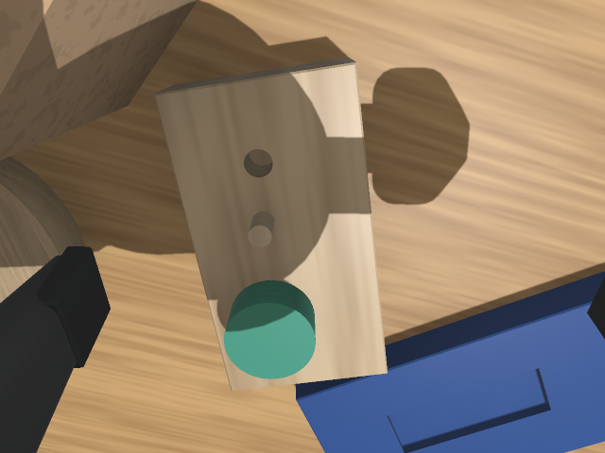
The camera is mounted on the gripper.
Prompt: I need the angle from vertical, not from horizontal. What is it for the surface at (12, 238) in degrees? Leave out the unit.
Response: 90

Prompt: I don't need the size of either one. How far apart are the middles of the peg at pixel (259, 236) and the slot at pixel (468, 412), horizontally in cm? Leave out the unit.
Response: 10

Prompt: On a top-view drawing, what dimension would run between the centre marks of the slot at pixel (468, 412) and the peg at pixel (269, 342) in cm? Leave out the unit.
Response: 8

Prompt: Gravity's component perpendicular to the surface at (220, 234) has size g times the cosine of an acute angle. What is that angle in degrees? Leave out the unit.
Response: 0

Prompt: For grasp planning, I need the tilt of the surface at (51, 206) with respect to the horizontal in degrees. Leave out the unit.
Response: 80

